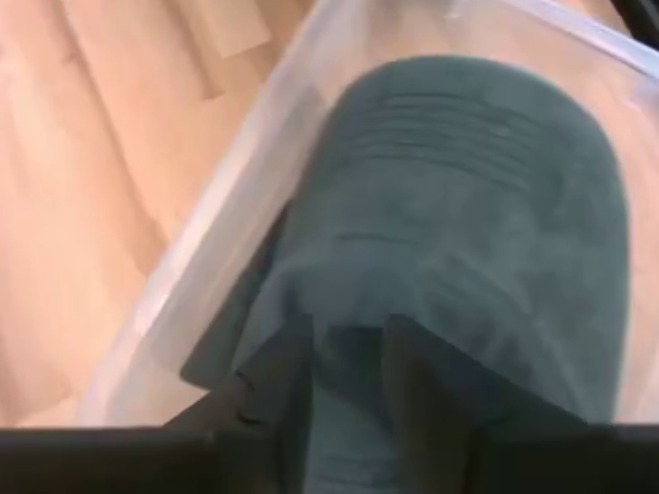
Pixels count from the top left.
[request] What depth would a depth sensor at the camera report for the point at (126, 289)? (Unit: centimetres) Number only.
[reply] 31.9
[request] Say the depth of the point at (381, 32). (Unit: centimetres) Number only.
[reply] 36.0
[request] Roughly how much farther back than the point at (411, 225) is the point at (321, 83)? (Unit: centimetres) Number only.
[reply] 19.1
[request] The point at (381, 32) from the point at (126, 289), distance? (Unit: centimetres) Number only.
[reply] 27.0
[request] What distance is the point at (112, 317) from the camera at? (Unit: centimetres) Number only.
[reply] 31.5
[request] How far away from the viewer does the point at (151, 95) sit? (Unit: centimetres) Number only.
[reply] 34.0
[request] Tell me how far into the scene the point at (189, 277) sits, measured from the camera. (Unit: centimetres) Number only.
[reply] 32.3
